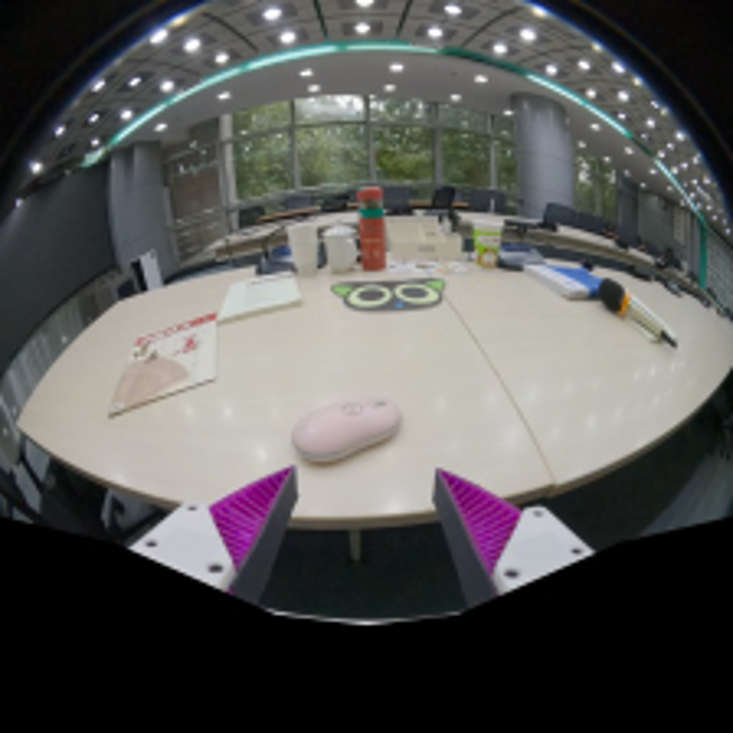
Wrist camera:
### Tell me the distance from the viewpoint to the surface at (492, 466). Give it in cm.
23.2 cm

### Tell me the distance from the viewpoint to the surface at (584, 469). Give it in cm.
20.5 cm

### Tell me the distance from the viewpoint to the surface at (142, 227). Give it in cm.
314.8 cm

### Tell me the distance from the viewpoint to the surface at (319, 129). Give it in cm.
376.2 cm

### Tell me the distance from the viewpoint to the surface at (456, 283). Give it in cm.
62.5 cm

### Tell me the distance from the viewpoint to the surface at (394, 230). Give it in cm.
82.7 cm

